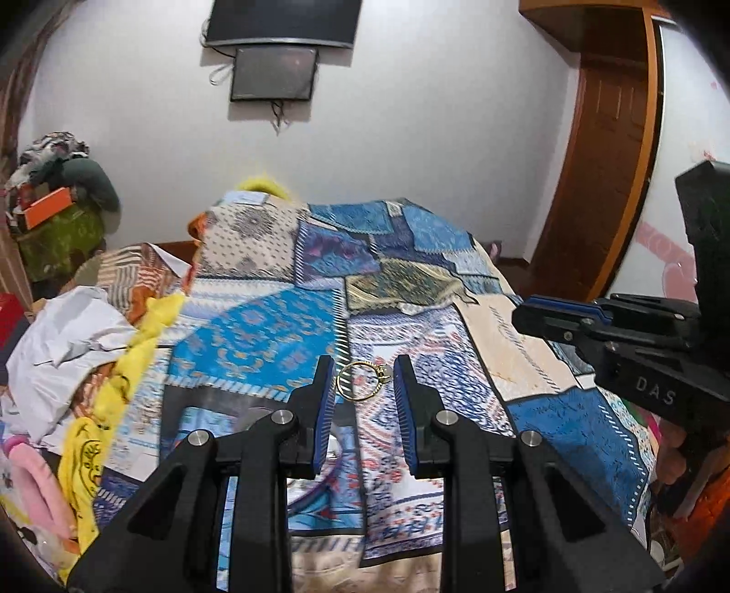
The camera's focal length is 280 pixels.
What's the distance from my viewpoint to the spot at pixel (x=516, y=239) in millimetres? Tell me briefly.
Around 2022 millimeters.
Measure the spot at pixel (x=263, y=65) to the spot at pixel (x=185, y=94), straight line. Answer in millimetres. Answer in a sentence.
The distance is about 426 millimeters.
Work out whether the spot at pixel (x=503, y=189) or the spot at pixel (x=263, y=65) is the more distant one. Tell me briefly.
Probably the spot at pixel (x=503, y=189).
